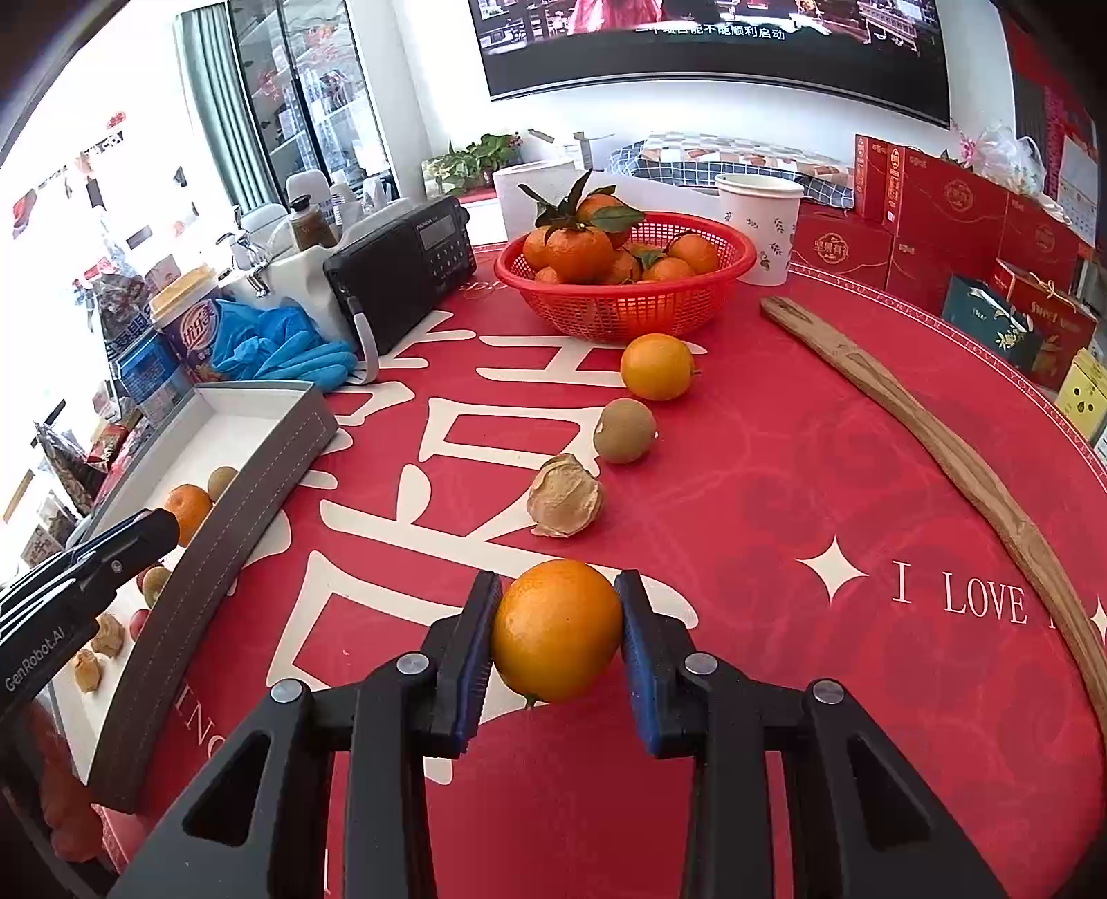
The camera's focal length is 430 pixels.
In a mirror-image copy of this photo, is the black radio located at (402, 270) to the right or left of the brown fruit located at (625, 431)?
right
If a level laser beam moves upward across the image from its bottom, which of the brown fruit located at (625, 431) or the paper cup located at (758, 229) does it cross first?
the brown fruit
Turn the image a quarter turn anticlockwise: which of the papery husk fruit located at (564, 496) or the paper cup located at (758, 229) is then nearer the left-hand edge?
the paper cup
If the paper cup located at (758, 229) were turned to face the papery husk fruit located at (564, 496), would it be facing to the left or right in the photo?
left
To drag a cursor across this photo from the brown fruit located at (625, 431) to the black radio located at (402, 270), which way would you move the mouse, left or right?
left
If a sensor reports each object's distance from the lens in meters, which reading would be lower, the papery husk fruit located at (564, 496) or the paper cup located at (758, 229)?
the papery husk fruit
